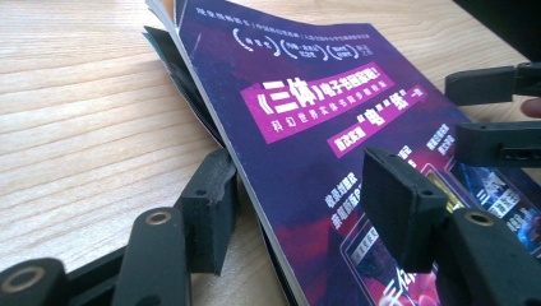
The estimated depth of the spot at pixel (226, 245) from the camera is 8.0 cm.
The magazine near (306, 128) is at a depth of 11.6 cm.
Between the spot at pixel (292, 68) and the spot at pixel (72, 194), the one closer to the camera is the spot at pixel (72, 194).
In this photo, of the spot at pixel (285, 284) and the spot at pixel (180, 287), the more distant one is the spot at pixel (285, 284).
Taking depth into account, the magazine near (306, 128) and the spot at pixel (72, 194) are 9.0 cm apart.
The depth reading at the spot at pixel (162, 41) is 12.3 cm.
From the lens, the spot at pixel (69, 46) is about 12.9 cm away.
